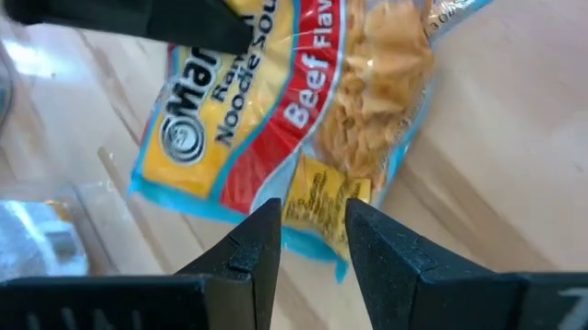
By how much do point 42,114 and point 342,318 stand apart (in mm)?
342

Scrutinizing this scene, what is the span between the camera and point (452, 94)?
12.9cm

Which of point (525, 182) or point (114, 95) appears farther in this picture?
point (114, 95)

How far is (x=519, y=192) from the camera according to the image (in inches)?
4.66

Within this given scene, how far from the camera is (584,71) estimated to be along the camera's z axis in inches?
4.29

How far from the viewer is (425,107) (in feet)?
0.429

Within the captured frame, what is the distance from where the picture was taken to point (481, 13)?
12.4 centimetres

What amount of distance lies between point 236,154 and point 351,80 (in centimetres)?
5.5

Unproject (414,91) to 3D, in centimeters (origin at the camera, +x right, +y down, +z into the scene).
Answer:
(4.9, -3.0, 12.2)

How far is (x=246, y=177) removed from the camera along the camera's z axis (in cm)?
12.5

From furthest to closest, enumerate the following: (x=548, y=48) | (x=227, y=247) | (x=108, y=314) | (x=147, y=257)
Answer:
1. (x=147, y=257)
2. (x=548, y=48)
3. (x=227, y=247)
4. (x=108, y=314)

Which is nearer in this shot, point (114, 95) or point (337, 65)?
point (337, 65)

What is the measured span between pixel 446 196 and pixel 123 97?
0.238m

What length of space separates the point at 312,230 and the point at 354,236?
33 millimetres

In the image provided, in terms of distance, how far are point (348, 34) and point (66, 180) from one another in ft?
0.956

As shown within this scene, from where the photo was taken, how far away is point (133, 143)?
0.230m

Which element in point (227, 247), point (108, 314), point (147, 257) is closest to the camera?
point (108, 314)

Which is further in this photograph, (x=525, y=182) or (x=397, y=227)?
(x=525, y=182)

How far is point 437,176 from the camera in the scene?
13.2 centimetres

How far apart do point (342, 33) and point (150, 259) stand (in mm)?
205

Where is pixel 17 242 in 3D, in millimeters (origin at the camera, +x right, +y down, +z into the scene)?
(-191, 54, 204)

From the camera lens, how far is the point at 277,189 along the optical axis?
12.4 centimetres

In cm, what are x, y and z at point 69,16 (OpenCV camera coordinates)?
(-8.4, -5.6, 11.1)
